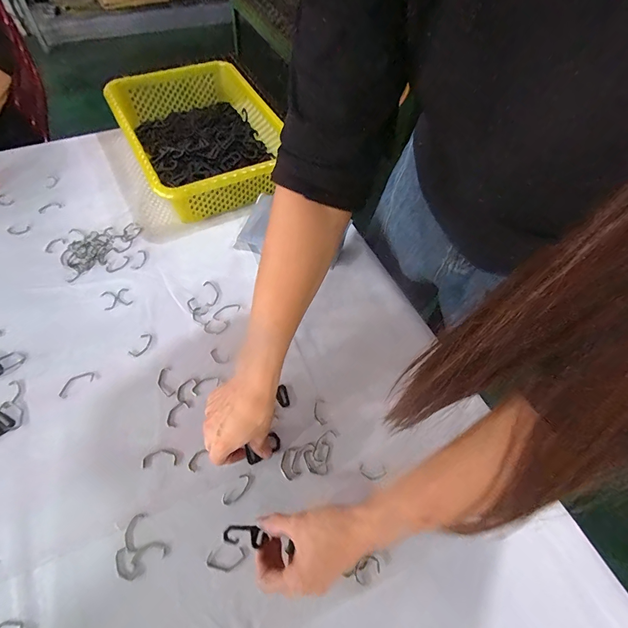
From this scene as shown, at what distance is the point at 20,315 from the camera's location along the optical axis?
0.501 meters

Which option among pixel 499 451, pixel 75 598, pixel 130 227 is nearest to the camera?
pixel 499 451

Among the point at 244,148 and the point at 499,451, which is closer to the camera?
the point at 499,451

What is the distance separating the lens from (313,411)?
462mm

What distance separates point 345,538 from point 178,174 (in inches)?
24.40

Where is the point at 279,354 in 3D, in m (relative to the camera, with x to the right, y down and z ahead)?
(-0.034, 0.040, 0.352)

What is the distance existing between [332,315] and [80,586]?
0.406 metres

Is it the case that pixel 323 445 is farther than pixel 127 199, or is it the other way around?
pixel 127 199

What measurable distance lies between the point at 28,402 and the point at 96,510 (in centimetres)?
16.4

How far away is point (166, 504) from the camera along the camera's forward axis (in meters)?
0.395

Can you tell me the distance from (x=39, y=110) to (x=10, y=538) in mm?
1004

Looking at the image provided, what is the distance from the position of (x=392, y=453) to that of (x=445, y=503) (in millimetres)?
157

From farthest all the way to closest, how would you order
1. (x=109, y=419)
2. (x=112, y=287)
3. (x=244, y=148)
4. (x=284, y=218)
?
(x=244, y=148), (x=112, y=287), (x=109, y=419), (x=284, y=218)

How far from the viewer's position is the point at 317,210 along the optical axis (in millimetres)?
314

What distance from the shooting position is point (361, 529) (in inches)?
11.92

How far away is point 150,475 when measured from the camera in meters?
0.408

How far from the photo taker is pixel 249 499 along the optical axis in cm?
40.4

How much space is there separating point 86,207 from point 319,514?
0.616 m

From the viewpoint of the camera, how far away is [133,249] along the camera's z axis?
576 millimetres

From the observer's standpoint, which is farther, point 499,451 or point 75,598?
point 75,598

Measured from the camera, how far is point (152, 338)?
498 mm

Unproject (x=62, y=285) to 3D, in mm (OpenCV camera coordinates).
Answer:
(-373, -42, 532)

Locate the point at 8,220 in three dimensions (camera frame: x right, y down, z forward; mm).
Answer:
(-501, -154, 587)
